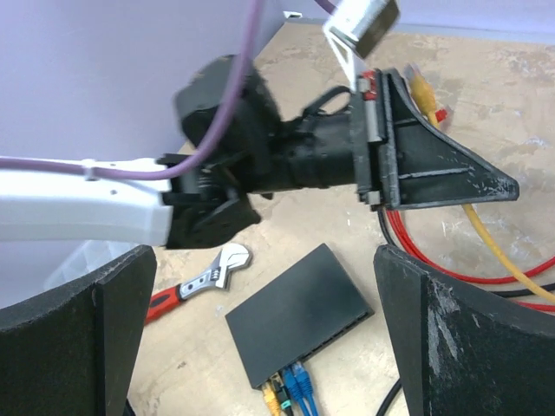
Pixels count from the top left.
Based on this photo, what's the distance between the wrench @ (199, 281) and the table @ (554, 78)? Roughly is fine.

Around 524 mm.

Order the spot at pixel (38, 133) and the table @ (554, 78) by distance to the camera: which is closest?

The table @ (554, 78) is in front.

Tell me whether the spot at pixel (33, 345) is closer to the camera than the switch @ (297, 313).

Yes.

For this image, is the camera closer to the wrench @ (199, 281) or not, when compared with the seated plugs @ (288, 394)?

No.

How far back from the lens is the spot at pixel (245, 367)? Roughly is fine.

That's 428 mm.

